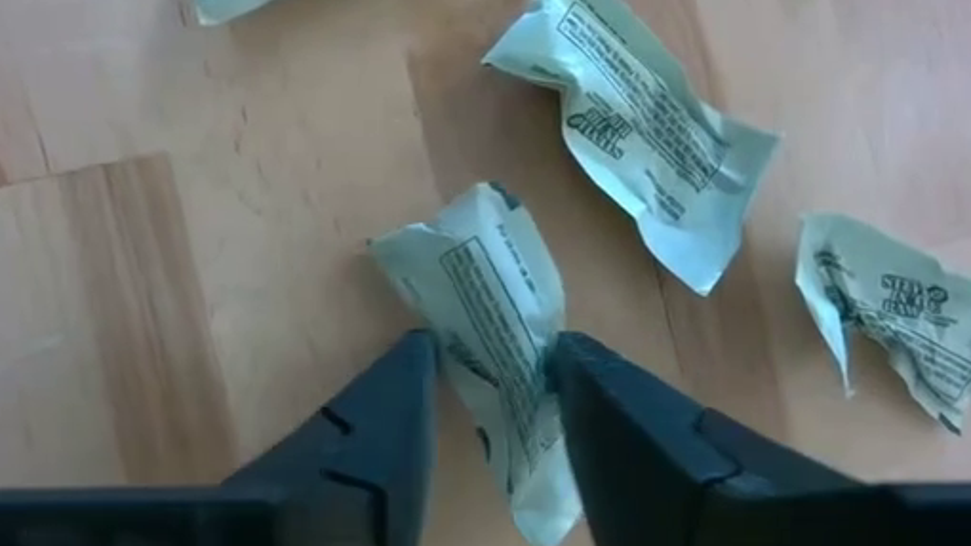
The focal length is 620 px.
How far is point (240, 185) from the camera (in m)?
0.107
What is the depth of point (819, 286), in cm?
11.2
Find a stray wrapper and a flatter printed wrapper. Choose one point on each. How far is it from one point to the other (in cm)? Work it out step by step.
Stray wrapper: at (671, 156), depth ≈ 11.2 cm
Flatter printed wrapper: at (467, 265), depth ≈ 10.0 cm
Gap across the image ≈ 4.2 cm
Depth gap = 11.2 - 10.0 = 1.2 cm
Straight-line distance = √(gap across the image² + depth gap²) = √(4.2² + 1.2²) = 4.4 cm
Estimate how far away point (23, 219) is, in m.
0.102
